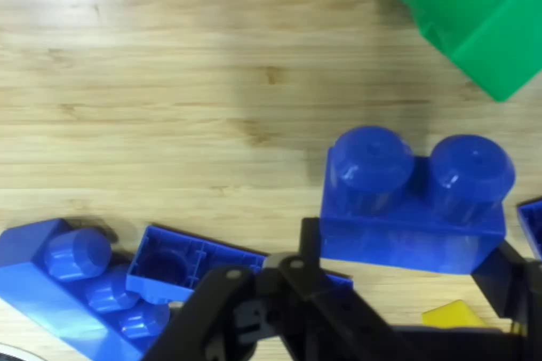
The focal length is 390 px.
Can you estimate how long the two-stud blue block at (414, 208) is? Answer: Best guess, 6.3cm.
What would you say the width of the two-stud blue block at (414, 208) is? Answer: Maybe 4.3cm.
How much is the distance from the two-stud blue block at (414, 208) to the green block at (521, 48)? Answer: They're about 6.0cm apart.
